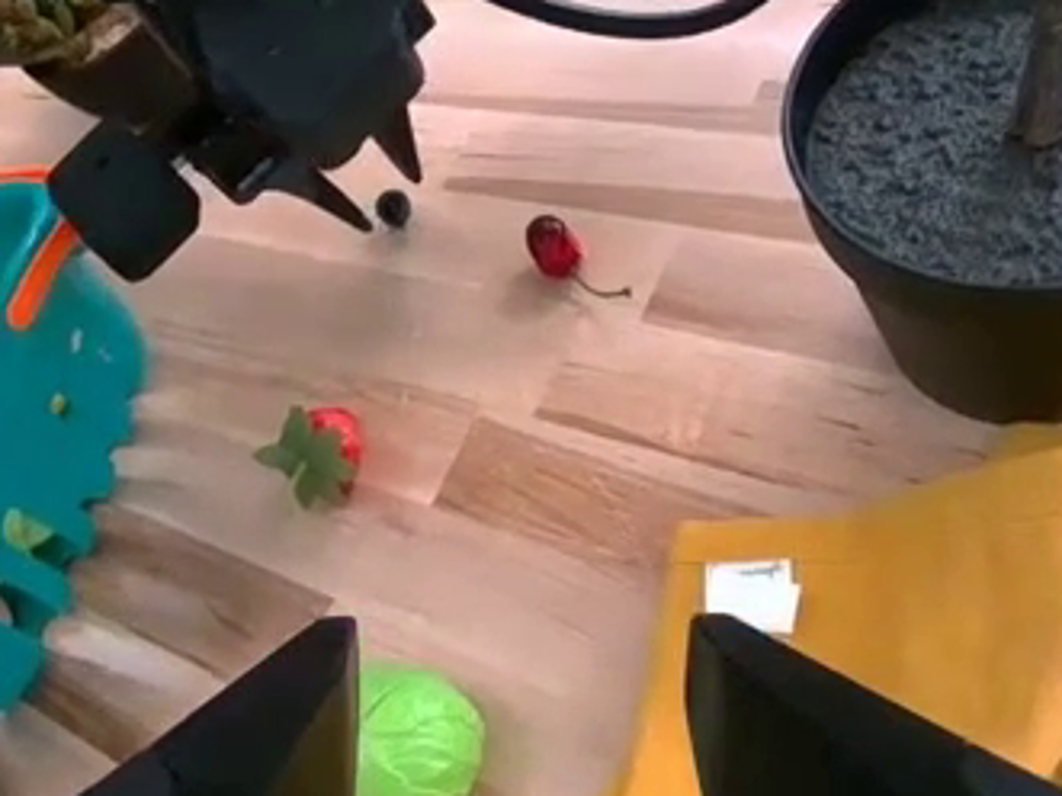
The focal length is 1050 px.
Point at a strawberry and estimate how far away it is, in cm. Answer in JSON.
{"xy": [322, 447], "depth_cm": 37.3}
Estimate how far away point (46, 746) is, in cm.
40.2
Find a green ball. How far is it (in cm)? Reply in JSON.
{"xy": [421, 720], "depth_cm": 30.4}
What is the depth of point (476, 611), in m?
0.35
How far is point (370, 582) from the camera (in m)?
0.38
